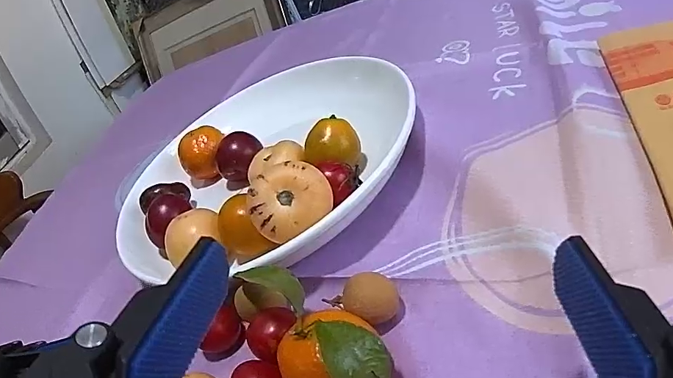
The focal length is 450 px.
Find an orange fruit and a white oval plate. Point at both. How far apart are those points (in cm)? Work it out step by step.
Orange fruit: pixel (198, 144), depth ≈ 35.6 cm
White oval plate: pixel (369, 92), depth ≈ 36.8 cm
Difference in the image plane ≈ 15.1 cm
Depth difference = 36.8 - 35.6 = 1.2 cm
Straight-line distance = √(difference in the image plane² + depth difference²) = √(15.1² + 1.2²) = 15.1 cm
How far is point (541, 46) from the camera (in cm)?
36.6
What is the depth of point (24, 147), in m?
1.150
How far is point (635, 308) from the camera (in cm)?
7.6
